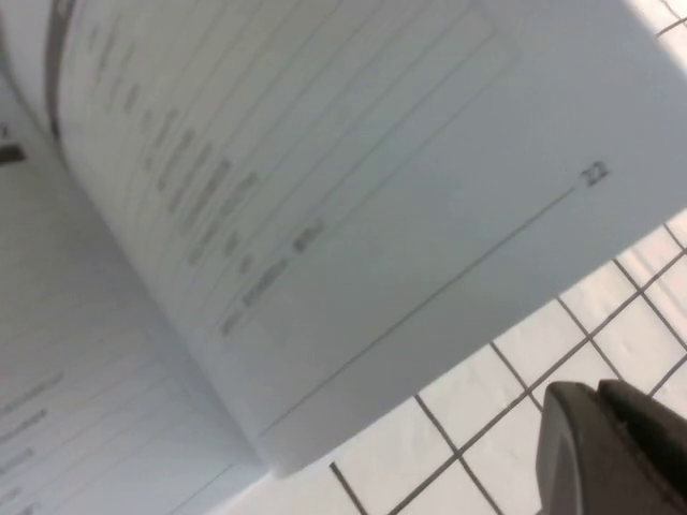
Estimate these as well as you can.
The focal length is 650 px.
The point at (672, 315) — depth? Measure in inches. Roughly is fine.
15
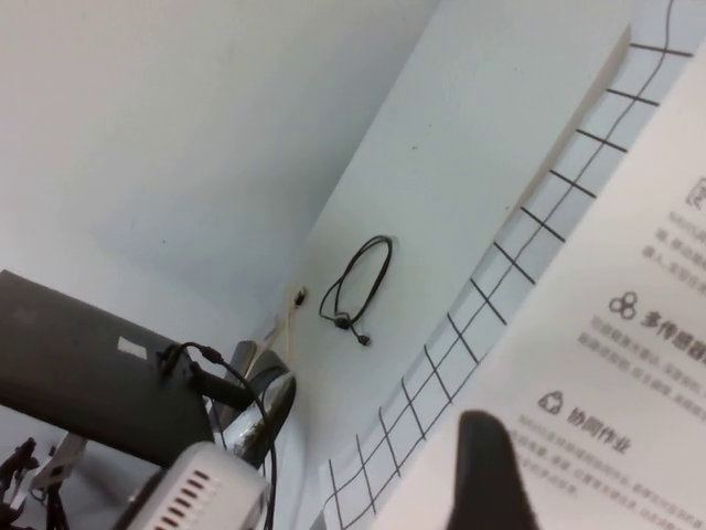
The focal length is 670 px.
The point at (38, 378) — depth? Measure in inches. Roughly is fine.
29
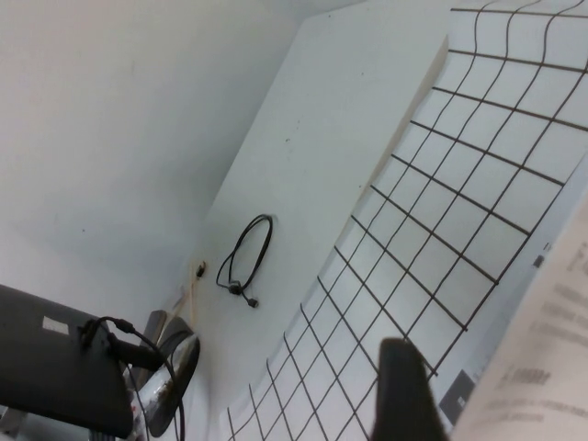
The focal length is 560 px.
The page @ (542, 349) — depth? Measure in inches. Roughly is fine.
14
